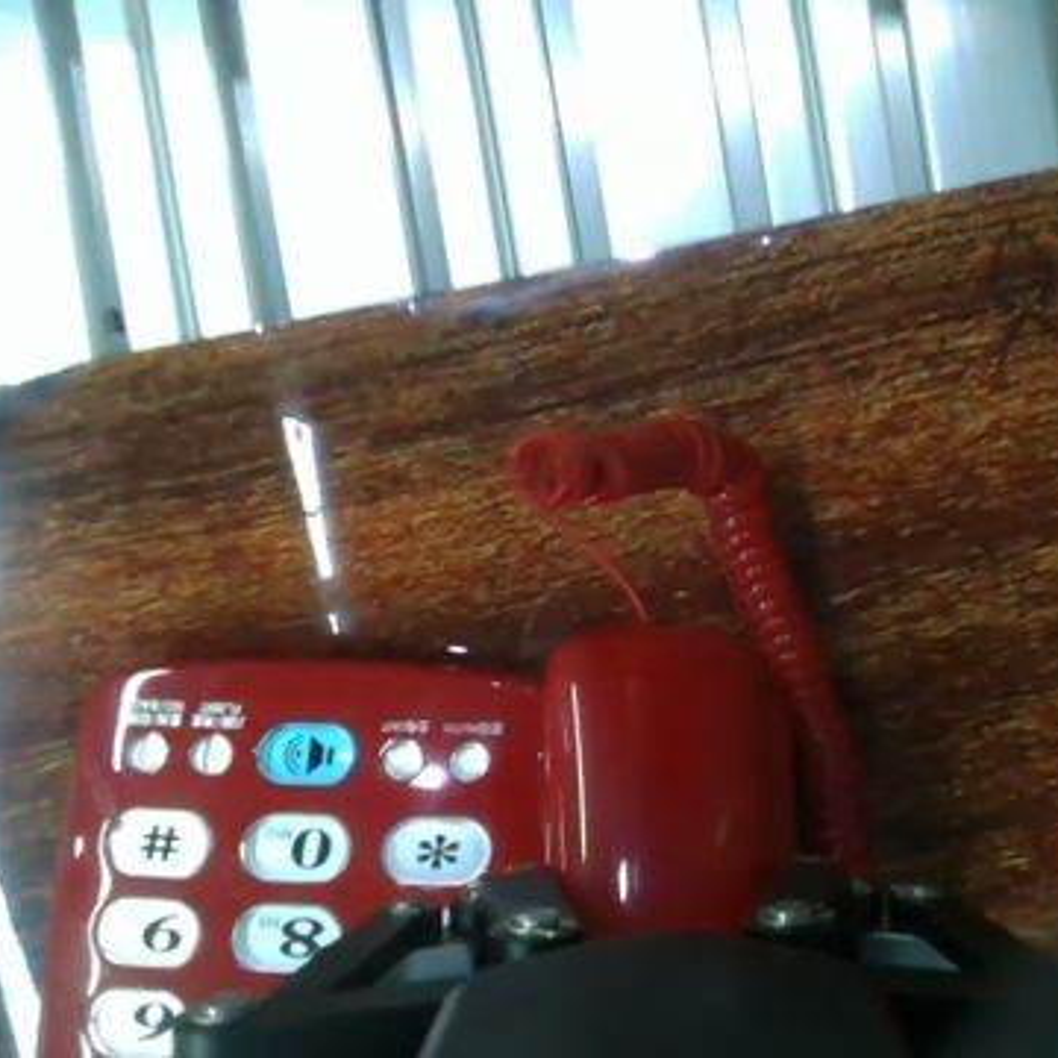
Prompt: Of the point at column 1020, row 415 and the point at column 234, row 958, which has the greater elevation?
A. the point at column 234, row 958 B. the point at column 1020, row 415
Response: A. the point at column 234, row 958

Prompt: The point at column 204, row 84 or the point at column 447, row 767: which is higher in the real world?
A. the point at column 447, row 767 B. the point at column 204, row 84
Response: A. the point at column 447, row 767

